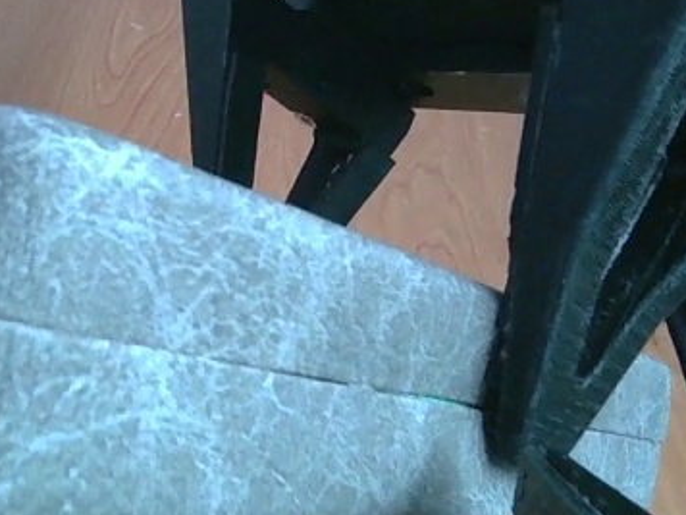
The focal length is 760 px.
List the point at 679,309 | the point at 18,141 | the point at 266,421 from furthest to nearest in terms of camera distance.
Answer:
the point at 679,309 > the point at 266,421 > the point at 18,141

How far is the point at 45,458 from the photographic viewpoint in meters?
0.062

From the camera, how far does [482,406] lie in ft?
0.371

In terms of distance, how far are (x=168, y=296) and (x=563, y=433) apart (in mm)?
72

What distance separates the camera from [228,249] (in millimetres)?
75

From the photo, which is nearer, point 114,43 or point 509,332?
point 509,332

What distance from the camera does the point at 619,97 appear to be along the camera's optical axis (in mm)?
99

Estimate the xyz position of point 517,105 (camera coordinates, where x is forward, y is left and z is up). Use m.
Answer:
(0.173, -0.039, 0.034)

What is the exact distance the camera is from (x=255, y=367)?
8.0cm

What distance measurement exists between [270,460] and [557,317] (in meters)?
0.047

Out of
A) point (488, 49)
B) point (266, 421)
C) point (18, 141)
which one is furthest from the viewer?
point (488, 49)

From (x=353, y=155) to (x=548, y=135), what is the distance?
85 millimetres

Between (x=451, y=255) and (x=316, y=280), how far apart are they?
12.25 inches

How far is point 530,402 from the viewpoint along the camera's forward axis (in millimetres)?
111

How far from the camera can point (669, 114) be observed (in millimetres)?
100

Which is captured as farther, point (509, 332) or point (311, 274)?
point (509, 332)

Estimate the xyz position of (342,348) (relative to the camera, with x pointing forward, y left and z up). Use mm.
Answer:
(90, 0, -11)

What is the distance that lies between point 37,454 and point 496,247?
36.3cm

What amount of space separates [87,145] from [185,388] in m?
0.026

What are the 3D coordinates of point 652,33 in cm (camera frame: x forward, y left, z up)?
(9.6, -3.8, 2.8)

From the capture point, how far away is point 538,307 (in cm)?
10.9

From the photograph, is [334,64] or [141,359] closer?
[141,359]

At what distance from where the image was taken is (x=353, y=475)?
94 millimetres
